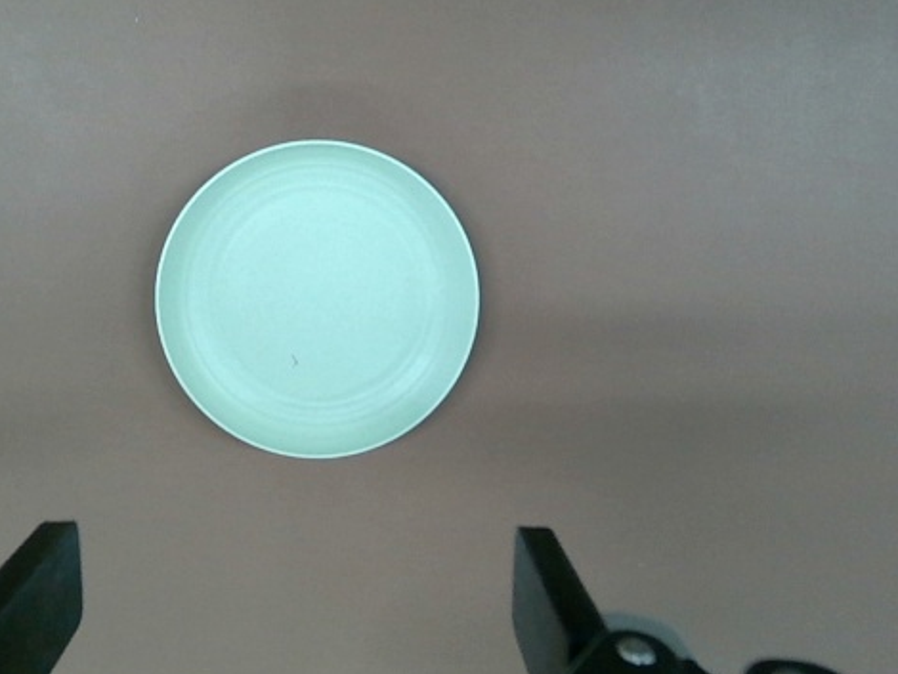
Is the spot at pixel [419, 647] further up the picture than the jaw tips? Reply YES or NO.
NO

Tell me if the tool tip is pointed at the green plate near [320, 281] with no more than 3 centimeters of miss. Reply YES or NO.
YES

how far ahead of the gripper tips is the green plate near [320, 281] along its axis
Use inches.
about 14.6 inches

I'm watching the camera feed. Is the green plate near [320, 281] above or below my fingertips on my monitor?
above

